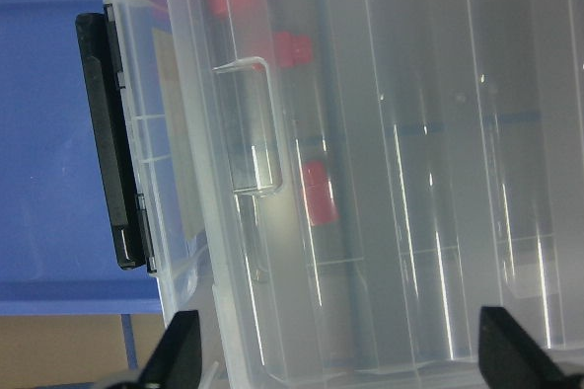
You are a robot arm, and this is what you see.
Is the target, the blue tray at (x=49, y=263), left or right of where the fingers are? left
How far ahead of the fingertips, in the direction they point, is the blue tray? 30.2 cm
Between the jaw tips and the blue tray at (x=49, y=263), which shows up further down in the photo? the jaw tips
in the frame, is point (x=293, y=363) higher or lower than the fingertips lower
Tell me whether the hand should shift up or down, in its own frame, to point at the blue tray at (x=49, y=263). down
